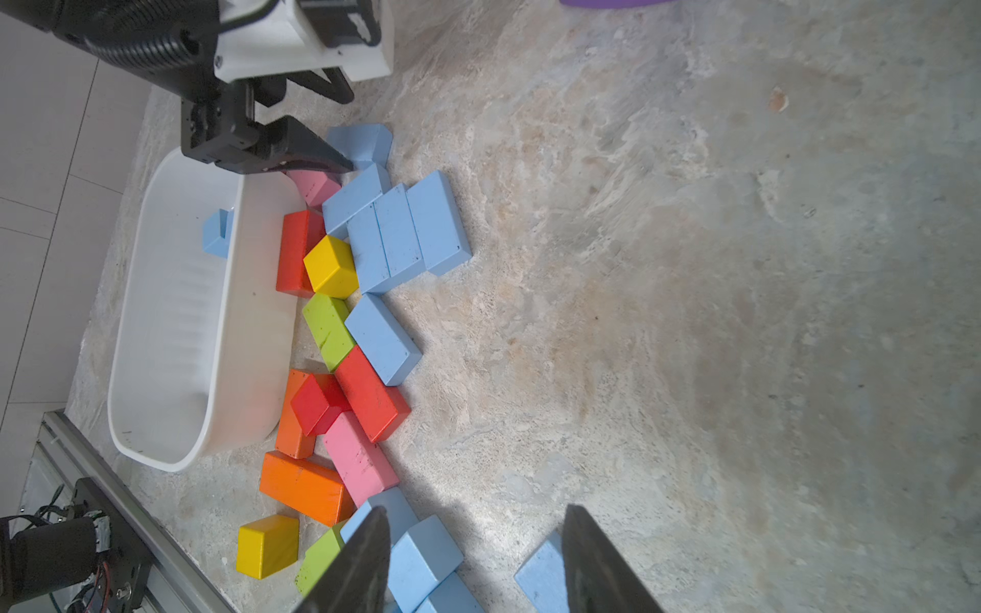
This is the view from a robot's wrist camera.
**Before I pick it up, is the blue brick seen at [393, 354] wider than 2 inches?**
No

**depth of the blue brick seen at [393, 354]
(in inches) Round it. Answer in a sentence.**
Measured from the camera, the blue brick seen at [393, 354] is 9 inches away.

**What is the depth value of the blue block seen at [427, 556]? (in inches) Round it. Answer in a sentence.**
The distance between the lens and the blue block seen at [427, 556] is 8 inches.

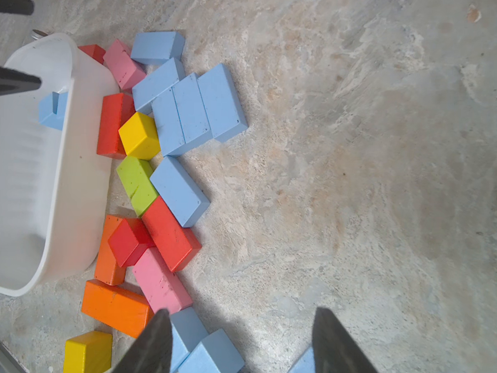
**depth of the blue block seen at [213, 361]
(in inches) Round it. Answer in a sentence.**
Measured from the camera, the blue block seen at [213, 361] is 8 inches away.

**What is the depth value of the blue brick seen at [158, 46]? (in inches) Round it. Answer in a sentence.**
The distance between the lens and the blue brick seen at [158, 46] is 12 inches.

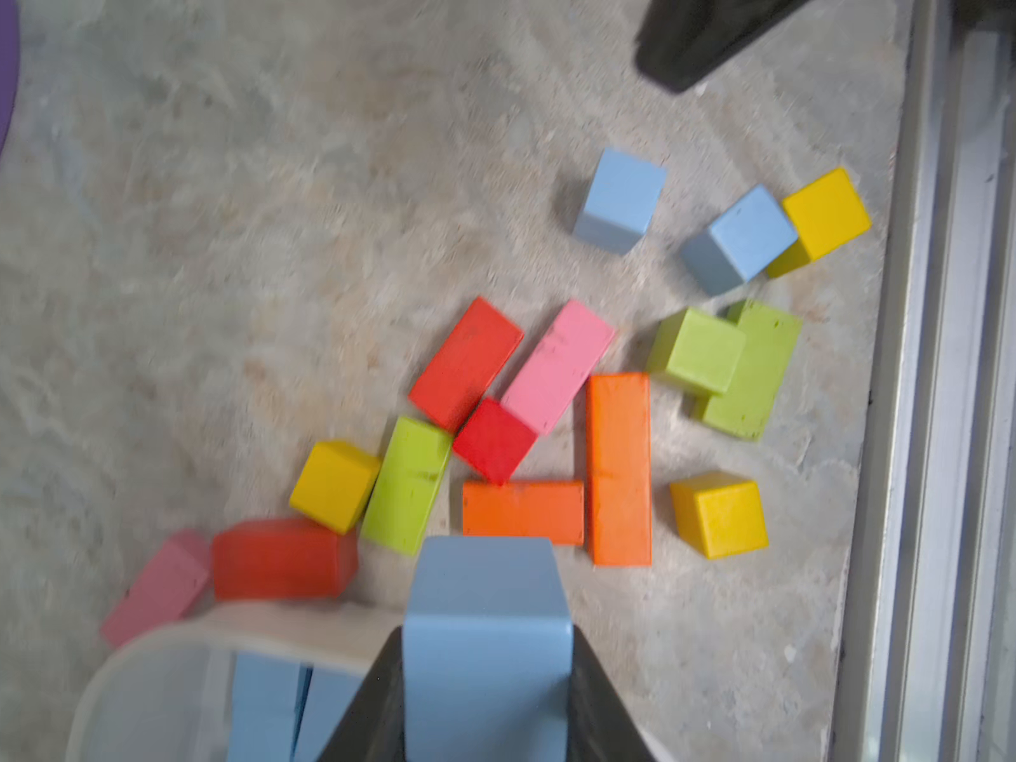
**depth of the orange block seen at [519, 509]
(in inches) Round it. Answer in a sentence.**
Measured from the camera, the orange block seen at [519, 509] is 8 inches away.

**What is the depth value of the yellow cube seen at [828, 213]? (in inches) Round it. Answer in a sentence.**
The distance between the lens and the yellow cube seen at [828, 213] is 7 inches.

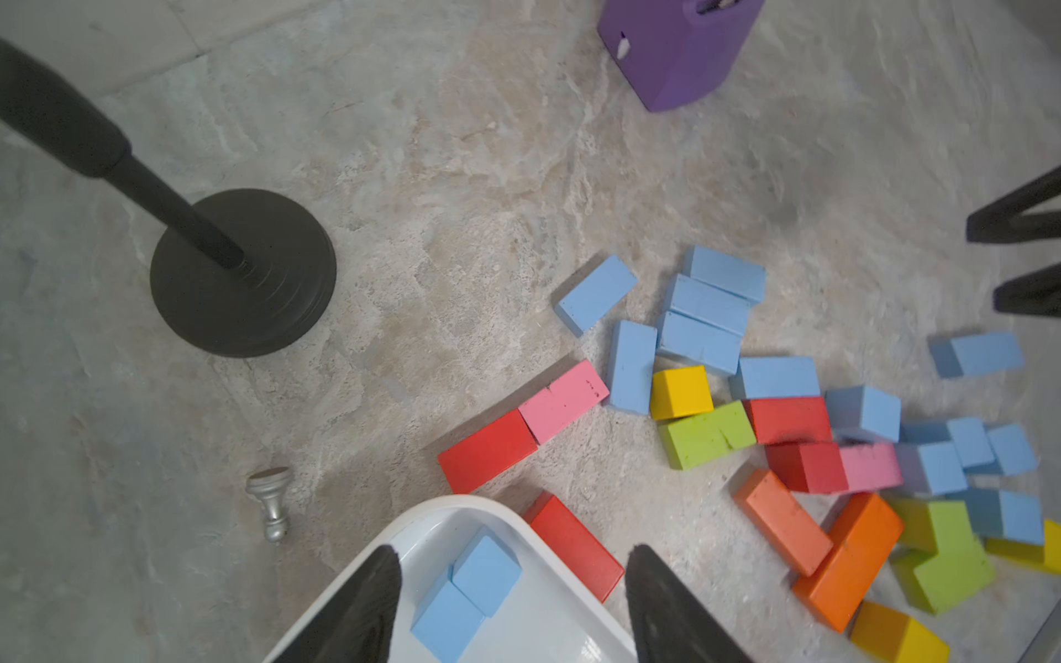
**depth of the light blue building block seen at [609, 282]
(in inches) Round it. Answer in a sentence.**
Measured from the camera, the light blue building block seen at [609, 282] is 11 inches away.

**What is the depth value of the red block seen at [492, 450]? (in inches) Round it. Answer in a sentence.**
The distance between the lens and the red block seen at [492, 450] is 9 inches.

